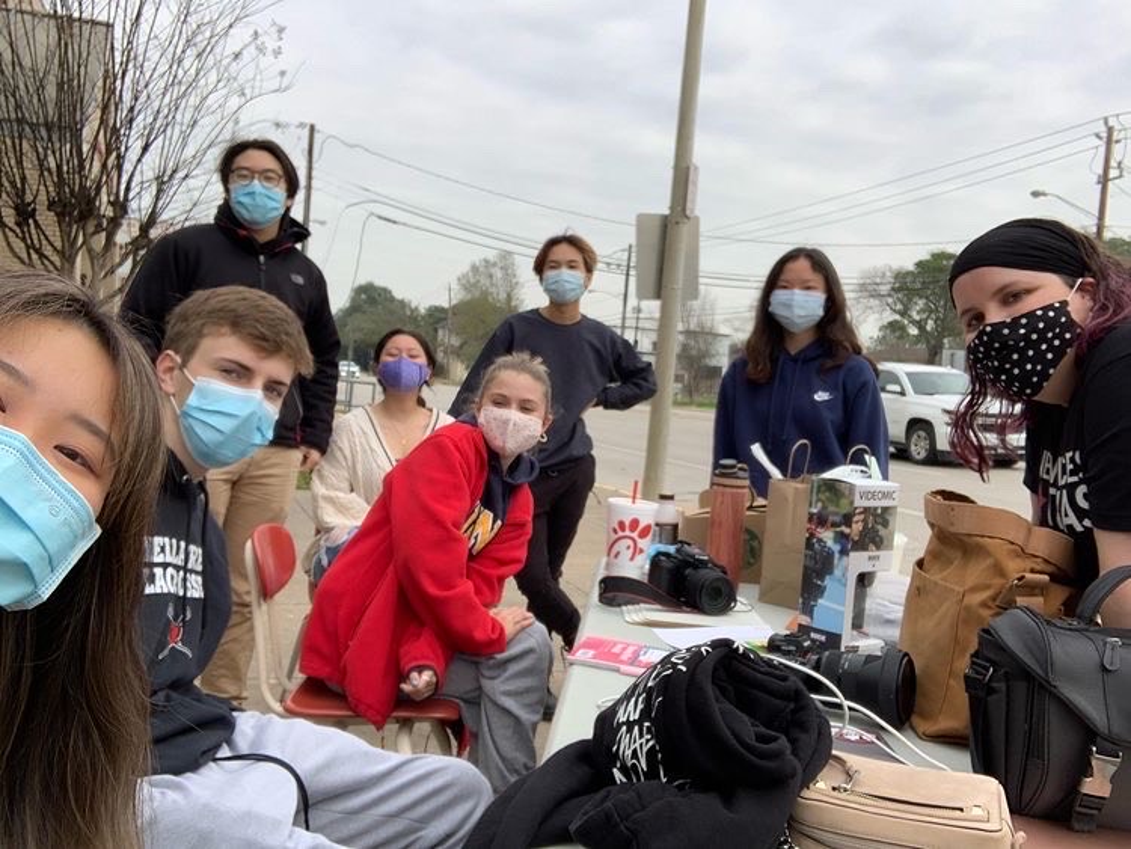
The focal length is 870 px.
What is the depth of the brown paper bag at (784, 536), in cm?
241.8
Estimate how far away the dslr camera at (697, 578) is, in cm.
233.4
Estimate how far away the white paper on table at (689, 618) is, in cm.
227.0
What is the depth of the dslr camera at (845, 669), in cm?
158.3
